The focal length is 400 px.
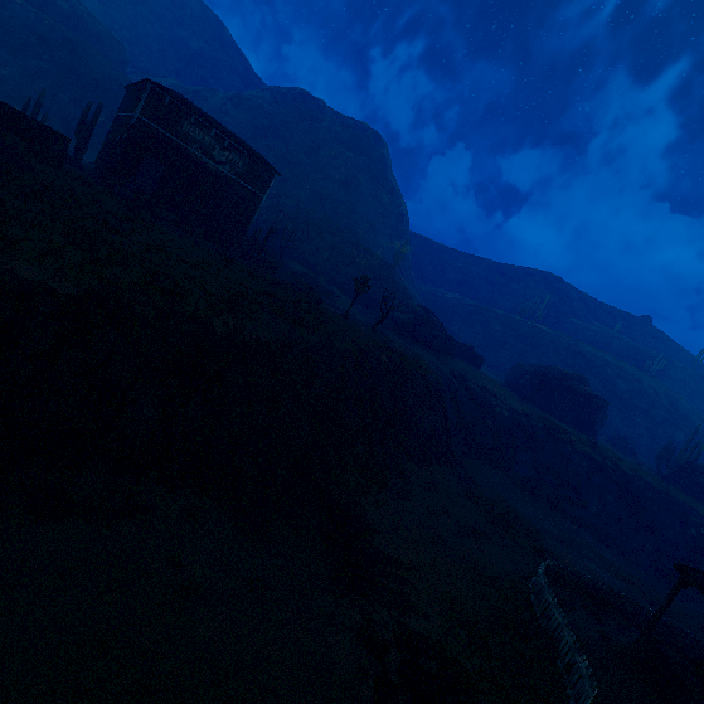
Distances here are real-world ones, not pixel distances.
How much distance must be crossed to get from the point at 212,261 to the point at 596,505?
31.2 meters

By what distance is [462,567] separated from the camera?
15439mm

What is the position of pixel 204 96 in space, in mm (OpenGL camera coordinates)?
(-25272, 43828, -66168)

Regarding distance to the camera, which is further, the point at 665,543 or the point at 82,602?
the point at 665,543

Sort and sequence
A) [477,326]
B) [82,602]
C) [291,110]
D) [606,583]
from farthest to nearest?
[477,326]
[291,110]
[606,583]
[82,602]

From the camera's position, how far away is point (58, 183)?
18082mm

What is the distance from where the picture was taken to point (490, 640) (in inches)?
479

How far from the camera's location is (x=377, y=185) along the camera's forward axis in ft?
222

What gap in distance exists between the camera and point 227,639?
10103mm

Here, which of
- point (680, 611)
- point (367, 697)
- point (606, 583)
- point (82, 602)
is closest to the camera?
point (82, 602)

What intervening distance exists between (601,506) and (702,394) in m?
64.3

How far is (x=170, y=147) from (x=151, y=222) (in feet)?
25.8

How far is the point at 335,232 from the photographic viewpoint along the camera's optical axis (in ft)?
159

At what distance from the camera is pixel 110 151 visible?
2645cm

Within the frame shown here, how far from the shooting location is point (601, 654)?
14.8 metres

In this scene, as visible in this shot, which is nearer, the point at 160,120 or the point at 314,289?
the point at 160,120

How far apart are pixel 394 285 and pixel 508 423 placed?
75.9 feet

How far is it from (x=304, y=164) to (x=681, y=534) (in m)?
59.2

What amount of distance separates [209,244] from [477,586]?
23988 mm

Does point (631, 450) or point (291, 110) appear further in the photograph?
point (291, 110)

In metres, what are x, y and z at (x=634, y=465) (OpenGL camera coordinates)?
(23.85, -9.48, -35.51)

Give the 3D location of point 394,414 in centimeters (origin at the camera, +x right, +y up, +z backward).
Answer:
(234, -344, -2278)

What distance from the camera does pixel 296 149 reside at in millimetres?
59636
